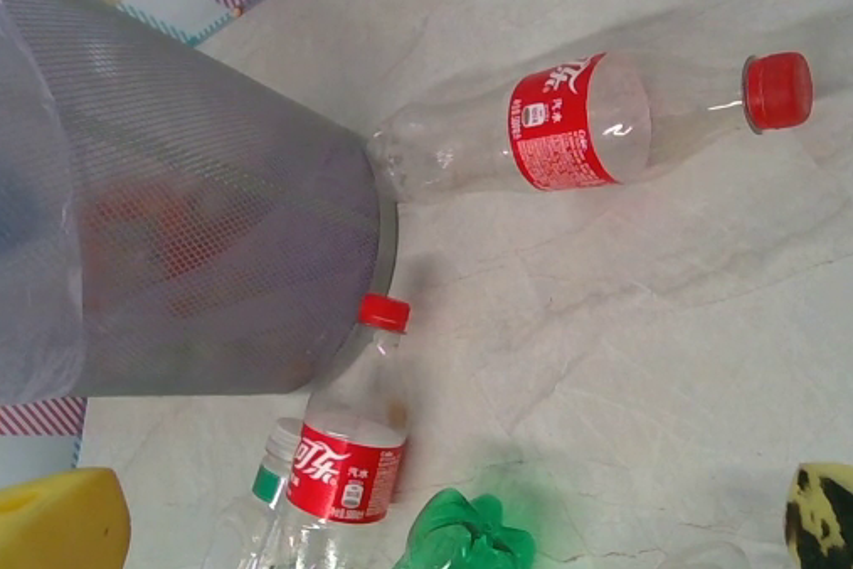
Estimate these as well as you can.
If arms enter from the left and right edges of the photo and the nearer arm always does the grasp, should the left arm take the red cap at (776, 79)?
no
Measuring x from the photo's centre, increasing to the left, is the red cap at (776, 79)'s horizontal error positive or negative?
negative
